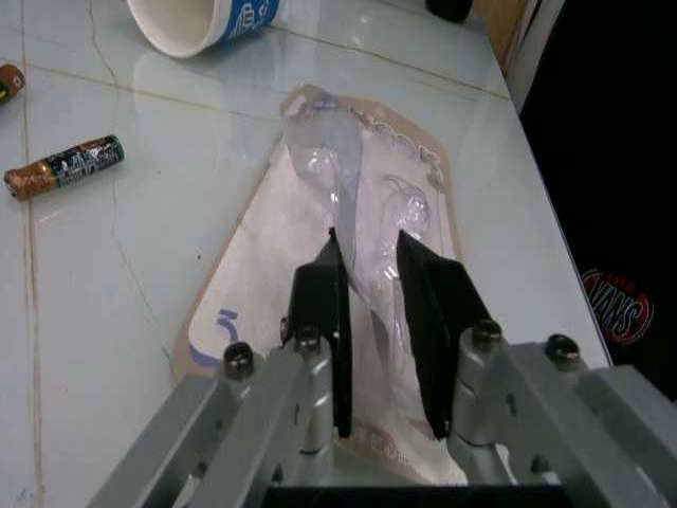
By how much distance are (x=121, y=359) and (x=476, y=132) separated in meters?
0.28

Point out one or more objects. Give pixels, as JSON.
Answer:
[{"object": "cup", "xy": [205, 19]}, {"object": "packet", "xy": [339, 212]}]

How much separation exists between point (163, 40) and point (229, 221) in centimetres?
15.9

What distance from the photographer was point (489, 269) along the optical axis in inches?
7.19

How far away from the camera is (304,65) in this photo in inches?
11.56

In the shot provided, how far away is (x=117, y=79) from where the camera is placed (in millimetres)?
217

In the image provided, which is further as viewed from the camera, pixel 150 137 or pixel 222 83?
pixel 222 83

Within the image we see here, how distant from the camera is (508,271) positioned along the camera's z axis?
0.608ft

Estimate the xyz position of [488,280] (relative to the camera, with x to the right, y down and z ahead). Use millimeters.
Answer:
(80, 9, 177)

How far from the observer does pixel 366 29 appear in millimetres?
394

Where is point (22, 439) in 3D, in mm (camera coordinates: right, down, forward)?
(-87, 38, 96)

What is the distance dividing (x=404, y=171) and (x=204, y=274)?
0.13 m

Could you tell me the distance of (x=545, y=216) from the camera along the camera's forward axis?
22.8 cm

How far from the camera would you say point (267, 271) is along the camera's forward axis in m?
0.15

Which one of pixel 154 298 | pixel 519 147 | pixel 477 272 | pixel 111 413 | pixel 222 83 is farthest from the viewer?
pixel 519 147

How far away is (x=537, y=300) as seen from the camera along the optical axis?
0.578ft

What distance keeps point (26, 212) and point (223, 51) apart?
0.18 metres
